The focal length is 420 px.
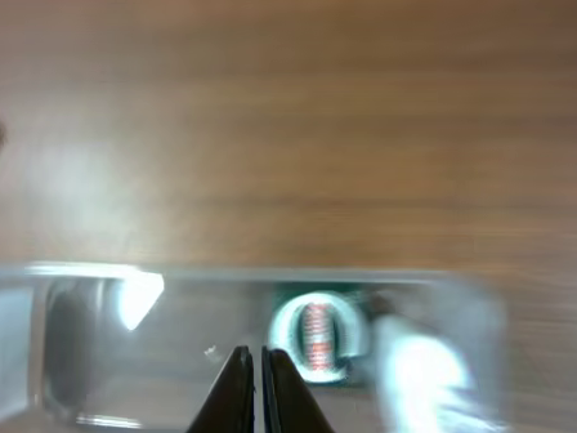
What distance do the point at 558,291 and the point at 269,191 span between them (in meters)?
0.200

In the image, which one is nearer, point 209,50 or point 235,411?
point 235,411

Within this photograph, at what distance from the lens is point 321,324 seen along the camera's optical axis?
26.1cm

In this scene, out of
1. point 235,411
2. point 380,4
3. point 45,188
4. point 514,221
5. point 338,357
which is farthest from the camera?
point 45,188

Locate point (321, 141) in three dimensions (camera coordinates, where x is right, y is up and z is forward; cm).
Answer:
(2.3, 5.4, 30.2)

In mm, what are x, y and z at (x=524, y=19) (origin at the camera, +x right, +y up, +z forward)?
(163, 135, 292)

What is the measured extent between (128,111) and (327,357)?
0.237 meters

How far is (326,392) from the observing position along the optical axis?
0.943 feet

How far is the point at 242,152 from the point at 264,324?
0.411ft

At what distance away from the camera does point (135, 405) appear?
0.303m

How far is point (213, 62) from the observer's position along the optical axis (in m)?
0.320

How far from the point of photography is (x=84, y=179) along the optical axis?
32.4 centimetres

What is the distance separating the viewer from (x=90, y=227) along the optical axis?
0.319m

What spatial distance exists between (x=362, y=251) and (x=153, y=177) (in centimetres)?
16.5

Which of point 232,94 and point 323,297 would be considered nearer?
point 323,297

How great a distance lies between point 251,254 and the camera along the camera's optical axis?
0.301 metres

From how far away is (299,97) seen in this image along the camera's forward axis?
0.308 meters

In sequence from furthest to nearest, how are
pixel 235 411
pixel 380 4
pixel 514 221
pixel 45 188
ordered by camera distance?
1. pixel 45 188
2. pixel 380 4
3. pixel 514 221
4. pixel 235 411

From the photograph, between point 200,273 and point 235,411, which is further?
point 200,273

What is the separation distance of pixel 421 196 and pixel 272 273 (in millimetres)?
116

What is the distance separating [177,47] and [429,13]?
19.1cm

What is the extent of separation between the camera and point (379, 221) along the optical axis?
0.959 feet

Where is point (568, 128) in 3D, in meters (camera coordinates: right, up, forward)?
(0.184, 0.058, 0.282)
